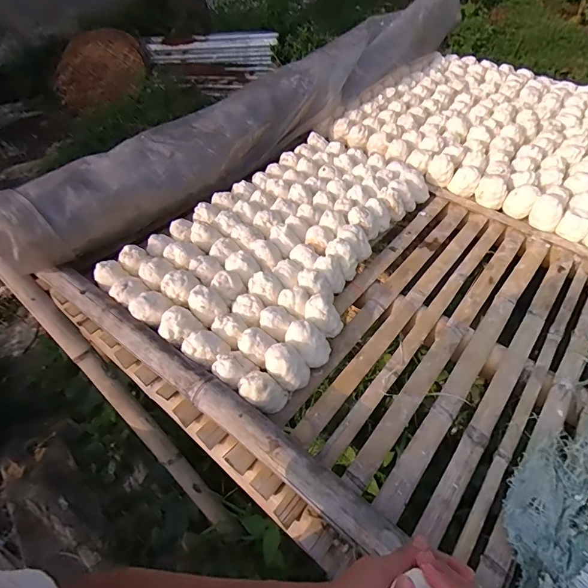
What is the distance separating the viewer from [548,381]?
0.78 meters

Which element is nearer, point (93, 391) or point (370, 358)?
point (370, 358)

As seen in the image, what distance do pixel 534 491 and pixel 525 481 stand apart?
0.02 metres

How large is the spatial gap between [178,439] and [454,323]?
0.88 m

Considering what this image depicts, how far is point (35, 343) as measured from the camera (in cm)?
156.4

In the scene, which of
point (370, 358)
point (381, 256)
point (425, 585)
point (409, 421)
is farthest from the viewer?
point (381, 256)

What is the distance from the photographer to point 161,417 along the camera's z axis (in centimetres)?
117.4

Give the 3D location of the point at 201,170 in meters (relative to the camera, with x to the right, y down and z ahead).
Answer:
(-0.242, -0.325, 0.996)

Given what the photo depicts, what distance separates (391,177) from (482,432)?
0.72 metres

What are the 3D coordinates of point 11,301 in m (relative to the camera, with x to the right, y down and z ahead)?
(-1.214, 0.029, 1.662)

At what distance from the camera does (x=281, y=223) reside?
962mm

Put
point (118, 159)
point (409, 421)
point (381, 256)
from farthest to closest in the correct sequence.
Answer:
point (381, 256) > point (118, 159) > point (409, 421)

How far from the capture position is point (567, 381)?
0.77 metres

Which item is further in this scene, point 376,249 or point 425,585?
point 376,249

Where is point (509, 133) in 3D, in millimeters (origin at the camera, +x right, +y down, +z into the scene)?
(719, -536, 1247)

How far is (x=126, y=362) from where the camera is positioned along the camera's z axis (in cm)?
79.3

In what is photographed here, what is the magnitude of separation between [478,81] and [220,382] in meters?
1.56

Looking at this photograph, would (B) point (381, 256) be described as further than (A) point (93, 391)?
No

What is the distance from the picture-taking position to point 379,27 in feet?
5.04

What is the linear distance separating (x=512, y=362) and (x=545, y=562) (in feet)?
1.17

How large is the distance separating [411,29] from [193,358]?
155.3cm

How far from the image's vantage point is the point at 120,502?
1256 mm

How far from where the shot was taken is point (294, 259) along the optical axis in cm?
90.1
